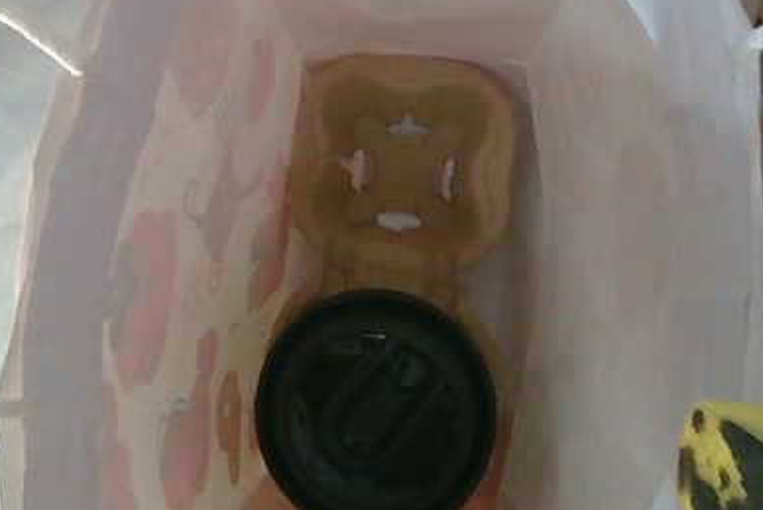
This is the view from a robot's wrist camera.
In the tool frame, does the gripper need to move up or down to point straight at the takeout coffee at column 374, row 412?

down

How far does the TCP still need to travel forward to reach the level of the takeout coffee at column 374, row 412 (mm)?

approximately 138 millimeters

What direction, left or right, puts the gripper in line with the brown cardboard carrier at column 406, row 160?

right

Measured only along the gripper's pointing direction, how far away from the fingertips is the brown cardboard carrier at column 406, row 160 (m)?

approximately 0.301 meters

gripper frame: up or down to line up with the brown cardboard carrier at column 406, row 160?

down

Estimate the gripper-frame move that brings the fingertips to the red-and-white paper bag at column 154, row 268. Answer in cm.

4.1 centimeters left / 6.3 centimeters down / 12.8 centimeters forward

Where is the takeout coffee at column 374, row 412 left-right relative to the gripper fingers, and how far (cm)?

3.1 centimeters right

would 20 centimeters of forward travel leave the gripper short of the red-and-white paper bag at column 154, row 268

no

